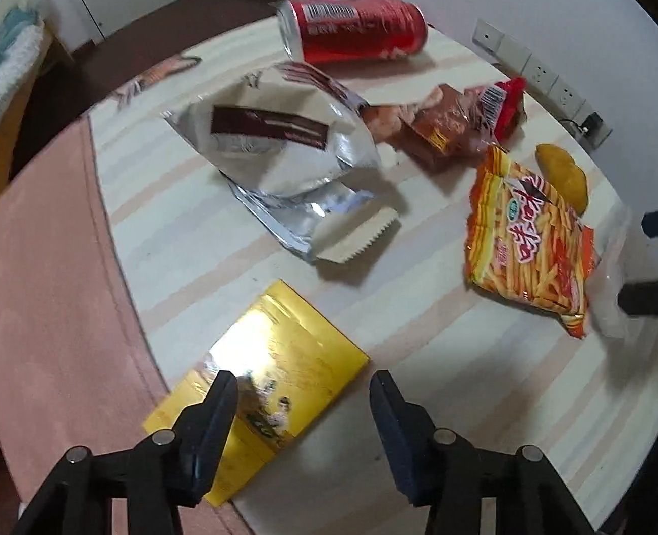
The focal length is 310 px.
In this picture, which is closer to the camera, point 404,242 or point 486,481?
point 486,481

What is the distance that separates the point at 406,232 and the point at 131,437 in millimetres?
178

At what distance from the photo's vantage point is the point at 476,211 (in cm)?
13.7

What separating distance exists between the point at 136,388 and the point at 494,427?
7.11 inches

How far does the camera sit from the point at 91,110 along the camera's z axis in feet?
0.71

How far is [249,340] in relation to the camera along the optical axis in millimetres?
129

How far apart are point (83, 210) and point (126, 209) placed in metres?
0.04

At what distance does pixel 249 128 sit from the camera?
12.1cm

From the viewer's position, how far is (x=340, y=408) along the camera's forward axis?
12.5cm

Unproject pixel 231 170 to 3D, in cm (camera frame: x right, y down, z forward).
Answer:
(-4.2, -4.4, 12.9)

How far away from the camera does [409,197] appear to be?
0.536ft

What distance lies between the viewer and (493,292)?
132mm

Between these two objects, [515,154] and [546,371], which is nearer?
[546,371]

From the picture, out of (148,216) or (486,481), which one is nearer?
(486,481)

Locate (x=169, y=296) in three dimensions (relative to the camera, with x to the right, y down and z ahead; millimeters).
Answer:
(-82, 14, 144)

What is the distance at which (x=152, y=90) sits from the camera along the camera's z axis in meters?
0.21

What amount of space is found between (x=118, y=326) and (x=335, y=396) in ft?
0.40

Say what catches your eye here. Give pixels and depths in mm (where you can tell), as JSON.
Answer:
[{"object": "yellow fruit peel", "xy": [561, 175]}, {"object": "flat yellow packet", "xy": [279, 357], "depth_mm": 127}, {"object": "red can", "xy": [350, 29]}, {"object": "silver-white wrapper", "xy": [285, 140], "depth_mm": 122}]
